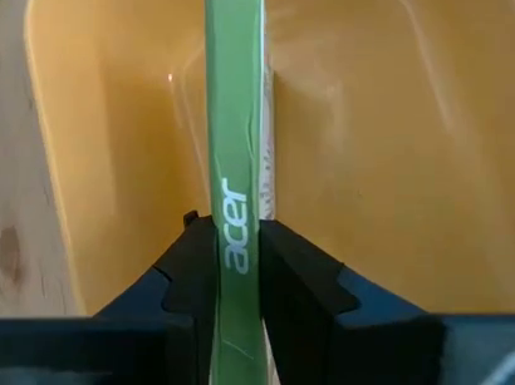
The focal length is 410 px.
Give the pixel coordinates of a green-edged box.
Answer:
column 234, row 122
